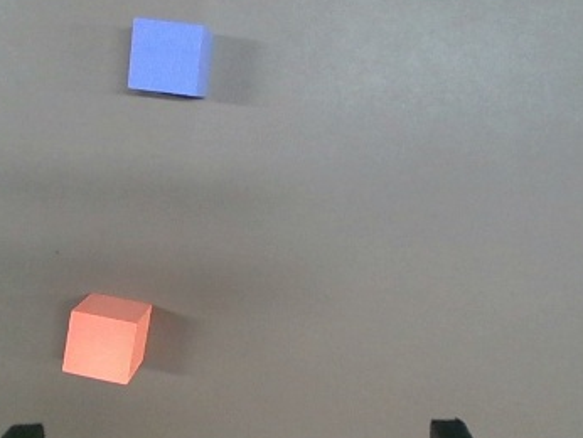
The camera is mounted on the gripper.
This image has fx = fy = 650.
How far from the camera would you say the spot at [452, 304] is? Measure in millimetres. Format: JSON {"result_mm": 642}
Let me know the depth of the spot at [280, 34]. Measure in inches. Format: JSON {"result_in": 23.6}
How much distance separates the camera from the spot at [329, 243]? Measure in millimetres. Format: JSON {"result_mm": 635}
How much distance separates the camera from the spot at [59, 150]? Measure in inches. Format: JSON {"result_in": 24.6}
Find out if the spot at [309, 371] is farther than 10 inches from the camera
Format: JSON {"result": true}
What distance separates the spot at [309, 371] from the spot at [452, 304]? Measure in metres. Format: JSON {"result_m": 0.157}
